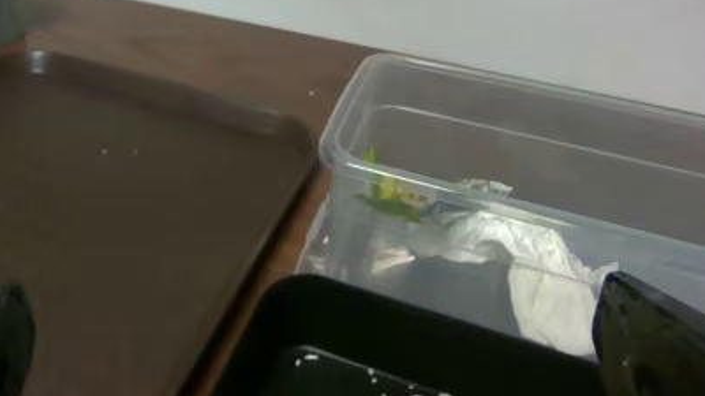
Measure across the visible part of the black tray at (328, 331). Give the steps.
True span ~ 14.9 cm
Edges: (233, 357), (577, 357)
Span in the image = 577 - 233 = 344 px
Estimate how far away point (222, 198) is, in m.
0.380
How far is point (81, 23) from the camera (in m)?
0.603
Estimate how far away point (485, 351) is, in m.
0.254
